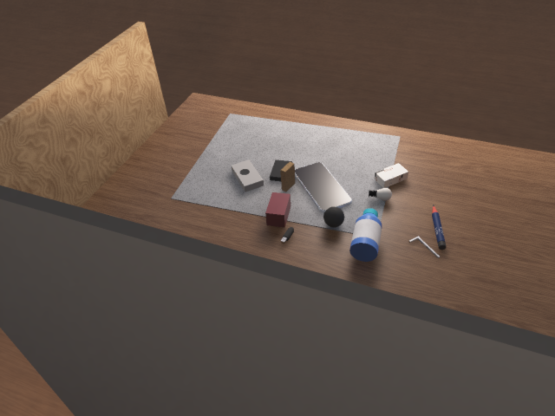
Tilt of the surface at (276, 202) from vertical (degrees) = 90
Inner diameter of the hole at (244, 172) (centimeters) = 2.3
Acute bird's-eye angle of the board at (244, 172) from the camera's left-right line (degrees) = 65
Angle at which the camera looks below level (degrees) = 44
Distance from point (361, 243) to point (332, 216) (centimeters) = 9.8
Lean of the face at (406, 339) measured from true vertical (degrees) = 0
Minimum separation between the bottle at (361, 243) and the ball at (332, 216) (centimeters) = 2.6
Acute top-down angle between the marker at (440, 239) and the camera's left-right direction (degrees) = 85
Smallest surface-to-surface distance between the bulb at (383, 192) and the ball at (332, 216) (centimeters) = 8.4
